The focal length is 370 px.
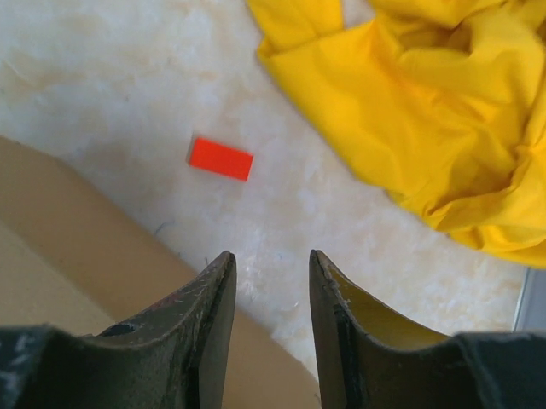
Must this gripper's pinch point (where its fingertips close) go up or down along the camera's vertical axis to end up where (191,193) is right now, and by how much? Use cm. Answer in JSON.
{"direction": "up", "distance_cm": 3.1}

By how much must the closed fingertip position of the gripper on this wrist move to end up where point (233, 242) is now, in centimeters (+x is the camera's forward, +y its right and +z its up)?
(18.3, -3.5, -1.3)

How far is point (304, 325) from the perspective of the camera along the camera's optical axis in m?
0.357

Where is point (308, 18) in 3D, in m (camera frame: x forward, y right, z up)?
(0.314, 0.030, 0.159)

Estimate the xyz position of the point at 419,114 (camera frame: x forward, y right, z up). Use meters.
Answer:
(0.359, 0.144, 0.089)

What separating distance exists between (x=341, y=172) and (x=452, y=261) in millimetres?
168

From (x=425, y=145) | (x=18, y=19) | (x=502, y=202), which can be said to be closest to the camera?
(x=18, y=19)

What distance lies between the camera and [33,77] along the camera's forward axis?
0.921 feet

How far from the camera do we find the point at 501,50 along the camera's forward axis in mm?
283

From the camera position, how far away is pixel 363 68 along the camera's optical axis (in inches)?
13.25

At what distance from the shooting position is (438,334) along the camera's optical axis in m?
0.071

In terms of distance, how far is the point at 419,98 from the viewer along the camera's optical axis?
0.362 m

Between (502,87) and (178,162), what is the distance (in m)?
0.293

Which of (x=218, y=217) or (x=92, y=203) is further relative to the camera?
(x=218, y=217)

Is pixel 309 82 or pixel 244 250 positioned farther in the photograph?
pixel 244 250

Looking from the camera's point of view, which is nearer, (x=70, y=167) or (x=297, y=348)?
(x=70, y=167)

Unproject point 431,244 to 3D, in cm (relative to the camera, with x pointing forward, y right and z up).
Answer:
(39.2, 17.0, -4.3)

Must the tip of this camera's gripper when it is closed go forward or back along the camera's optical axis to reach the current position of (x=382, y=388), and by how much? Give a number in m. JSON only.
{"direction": "back", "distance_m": 0.098}

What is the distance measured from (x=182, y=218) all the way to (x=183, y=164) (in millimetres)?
47

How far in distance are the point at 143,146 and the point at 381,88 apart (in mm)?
220

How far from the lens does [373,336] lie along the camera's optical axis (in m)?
0.068

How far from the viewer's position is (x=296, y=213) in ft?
1.137

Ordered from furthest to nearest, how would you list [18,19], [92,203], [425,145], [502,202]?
[425,145], [502,202], [18,19], [92,203]

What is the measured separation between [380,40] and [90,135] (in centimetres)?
26.1

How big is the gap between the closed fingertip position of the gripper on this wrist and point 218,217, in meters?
0.185

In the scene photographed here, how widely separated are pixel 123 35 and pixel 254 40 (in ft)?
0.353

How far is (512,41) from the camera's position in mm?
285
